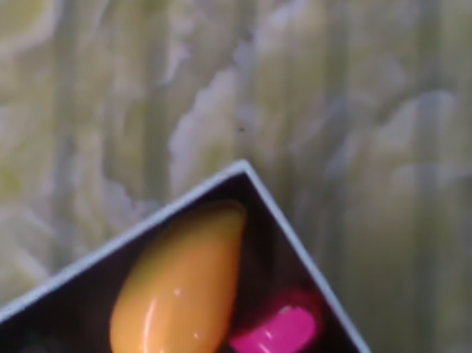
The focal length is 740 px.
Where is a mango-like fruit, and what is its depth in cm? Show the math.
Pixel: (172, 310)
Edges: (127, 281), (233, 302)
Apparent size = √((233 − 127)² + (302 − 281)²) = 108 px
Actual size ≈ 4.3 cm
Distance = focal length × actual size ÷ apparent size = 740 × 4.3 ÷ 108 = 29.5 cm
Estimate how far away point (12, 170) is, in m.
0.323
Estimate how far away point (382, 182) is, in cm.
32.3
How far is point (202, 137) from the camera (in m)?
0.322
